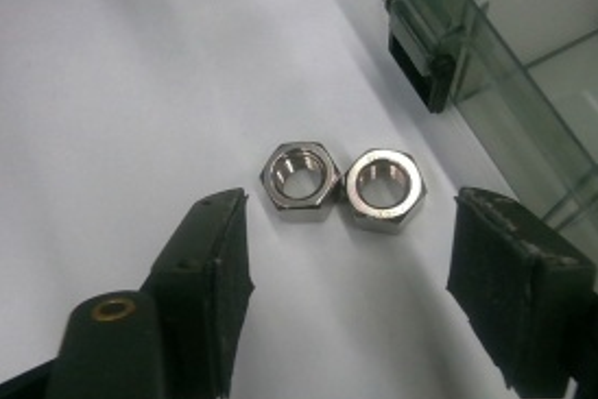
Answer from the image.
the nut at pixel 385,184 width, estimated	0.8 in.
